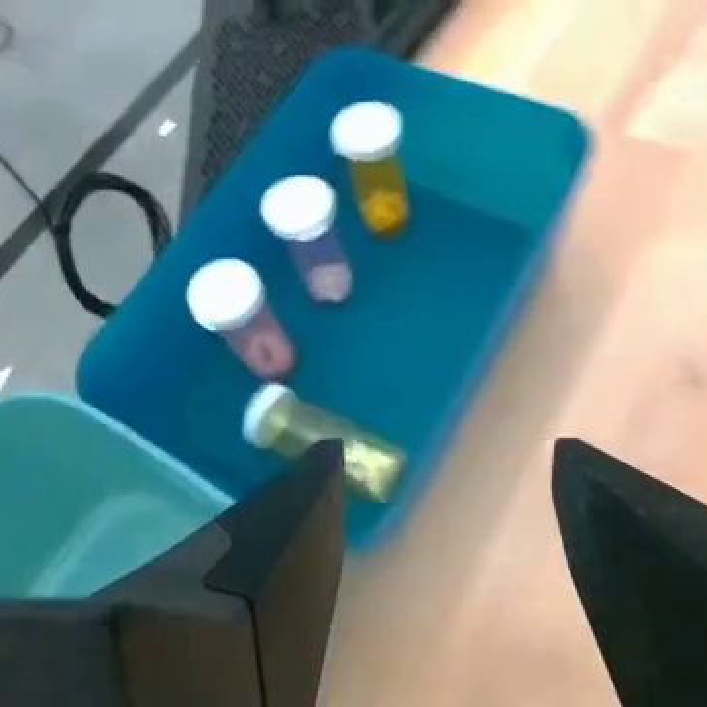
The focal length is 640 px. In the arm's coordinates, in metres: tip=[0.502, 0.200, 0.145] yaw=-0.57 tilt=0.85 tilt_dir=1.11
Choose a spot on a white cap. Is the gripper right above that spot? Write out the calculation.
White cap: at (370, 120)
Where the gripper would land: (471, 594)
Error right in the image: about -0.029 m
Error up in the image: about 0.169 m
Image right, in the arm's axes = (cos(yaw), sin(yaw)) = (cos(-0.57), sin(-0.57)) = (0.842, -0.540)
Image up, in the arm's axes = (-sin(yaw), cos(yaw)) = (0.540, 0.842)
Move = error right * image right + error up * image up = -0.029 * (0.842, -0.540) + 0.169 * (0.540, 0.842) = (0.067, 0.158) m
New position = tip + move = (0.502, 0.200) + (0.067, 0.158) = (0.569, 0.358) m
Length of the move = sqrt(0.067^2 + 0.158^2) = 0.172 m
Lined up (within 0.02 m)? 0.172 >= 0.02, so no
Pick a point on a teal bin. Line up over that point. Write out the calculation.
Teal bin: at (42, 501)
Where the gripper would land: (471, 594)
Error right in the image: about -0.160 m
Error up in the image: about 0.031 m
Image right, in the arm's axes = (cos(yaw), sin(yaw)) = (cos(-0.57), sin(-0.57)) = (0.842, -0.540)
Image up, in the arm's axes = (-sin(yaw), cos(yaw)) = (0.540, 0.842)
Move = error right * image right + error up * image up = -0.160 * (0.842, -0.540) + 0.031 * (0.540, 0.842) = (-0.118, 0.113) m
New position = tip + move = (0.502, 0.200) + (-0.118, 0.113) = (0.384, 0.313) m
Length of the move = sqrt((-0.118)^2 + 0.113^2) = 0.163 m
Lined up to begin with (within 0.02 m)? 0.163 >= 0.02, so no
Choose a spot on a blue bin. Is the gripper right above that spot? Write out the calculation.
Blue bin: at (399, 346)
Where the gripper would land: (471, 594)
Error right in the image: about -0.026 m
Error up in the image: about 0.103 m
Image right, in the arm's axes = (cos(yaw), sin(yaw)) = (cos(-0.57), sin(-0.57)) = (0.842, -0.540)
Image up, in the arm's axes = (-sin(yaw), cos(yaw)) = (0.540, 0.842)
Move = error right * image right + error up * image up = -0.026 * (0.842, -0.540) + 0.103 * (0.540, 0.842) = (0.034, 0.101) m
New position = tip + move = (0.502, 0.200) + (0.034, 0.101) = (0.536, 0.301) m
Length of the move = sqrt(0.034^2 + 0.101^2) = 0.107 m
Lined up (within 0.02 m)? 0.107 >= 0.02, so no
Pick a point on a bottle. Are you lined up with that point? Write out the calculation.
Bottle: at (224, 293)
Where the gripper would land: (471, 594)
Error right in the image: about -0.082 m
Error up in the image: about 0.095 m
Image right, in the arm's axes = (cos(yaw), sin(yaw)) = (cos(-0.57), sin(-0.57)) = (0.842, -0.540)
Image up, in the arm's axes = (-sin(yaw), cos(yaw)) = (0.540, 0.842)
Move = error right * image right + error up * image up = -0.082 * (0.842, -0.540) + 0.095 * (0.540, 0.842) = (-0.018, 0.124) m
New position = tip + move = (0.502, 0.200) + (-0.018, 0.124) = (0.484, 0.324) m
Length of the move = sqrt((-0.018)^2 + 0.124^2) = 0.125 m
Lined up (within 0.02 m)? 0.125 >= 0.02, so no
